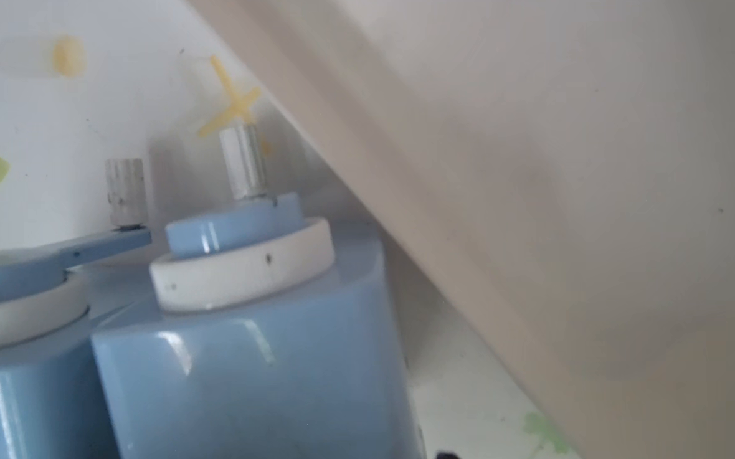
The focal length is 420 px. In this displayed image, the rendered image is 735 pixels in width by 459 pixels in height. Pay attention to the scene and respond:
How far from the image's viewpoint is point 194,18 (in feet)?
0.407

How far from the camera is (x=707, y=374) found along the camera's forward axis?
0.142 metres

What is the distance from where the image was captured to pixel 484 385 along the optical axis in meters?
0.144

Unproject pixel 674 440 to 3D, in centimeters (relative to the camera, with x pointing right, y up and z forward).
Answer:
(9.2, -6.0, 14.6)

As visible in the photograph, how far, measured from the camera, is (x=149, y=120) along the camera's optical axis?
130 millimetres

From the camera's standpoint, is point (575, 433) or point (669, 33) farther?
point (575, 433)

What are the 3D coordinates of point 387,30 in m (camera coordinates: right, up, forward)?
(0.005, 0.054, 0.124)

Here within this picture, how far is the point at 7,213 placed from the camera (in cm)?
13.5

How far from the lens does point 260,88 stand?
12.8cm

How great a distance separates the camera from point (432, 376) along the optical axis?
5.65 inches

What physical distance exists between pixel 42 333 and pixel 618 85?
0.504 feet

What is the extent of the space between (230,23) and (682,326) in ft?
0.520

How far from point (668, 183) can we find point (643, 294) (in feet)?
0.099

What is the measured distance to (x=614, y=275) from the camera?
136 millimetres

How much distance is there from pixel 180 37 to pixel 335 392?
0.114 metres

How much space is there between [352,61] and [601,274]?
9.4 cm

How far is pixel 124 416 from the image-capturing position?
0.064m

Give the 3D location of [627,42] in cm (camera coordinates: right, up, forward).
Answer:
(6.7, 4.6, 12.5)

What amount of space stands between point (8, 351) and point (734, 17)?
18.4 centimetres
